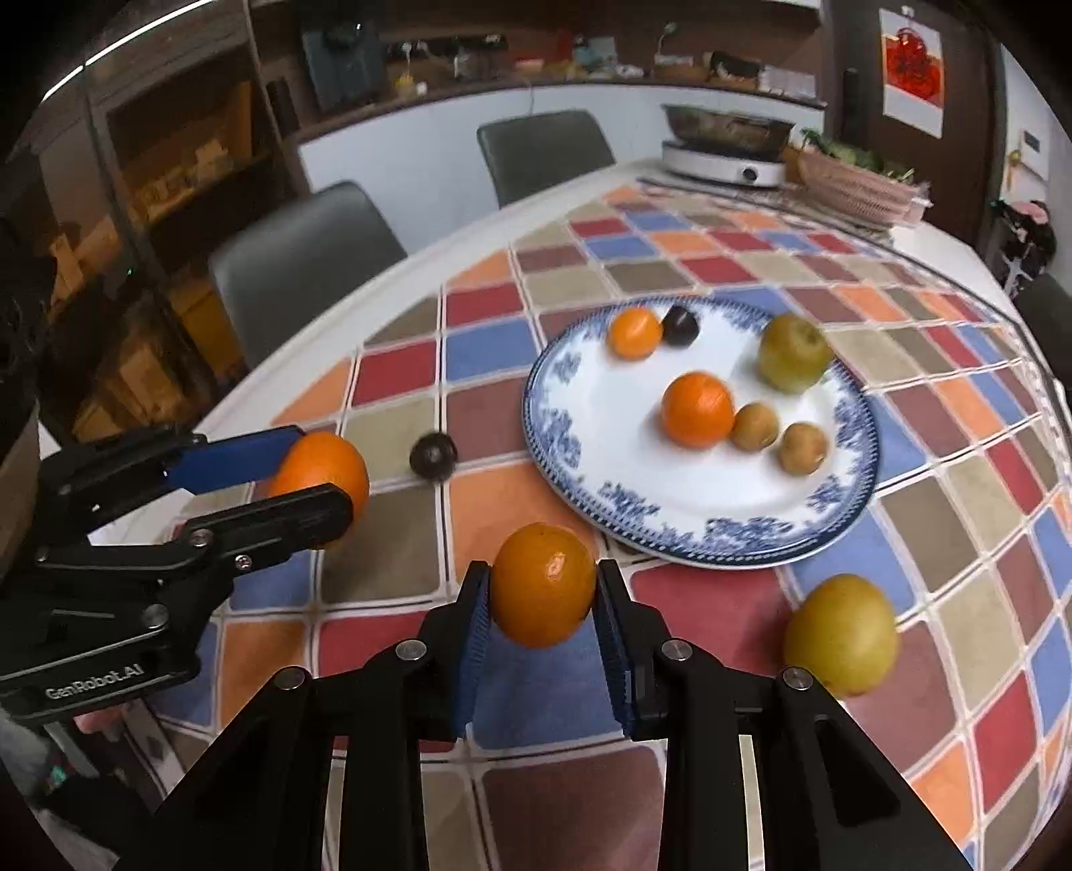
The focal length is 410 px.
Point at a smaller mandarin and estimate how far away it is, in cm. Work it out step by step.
Location: (634, 333)
Opposite edges: (616, 315), (652, 351)
Size in the image = √((652 − 616)² + (351 − 315)²) = 51 px
Real size ≈ 3.3 cm
Distance = focal length × real size ÷ size in the image = 410 × 3.3 ÷ 51 = 26.5 cm
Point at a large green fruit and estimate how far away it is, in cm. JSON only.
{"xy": [794, 352], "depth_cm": 20.1}
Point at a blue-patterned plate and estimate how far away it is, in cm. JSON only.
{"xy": [720, 506], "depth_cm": 18.5}
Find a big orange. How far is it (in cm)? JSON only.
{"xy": [541, 591], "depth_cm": 10.3}
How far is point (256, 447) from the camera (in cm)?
12.4
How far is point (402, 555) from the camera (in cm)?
19.7
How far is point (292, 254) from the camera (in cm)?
61.7
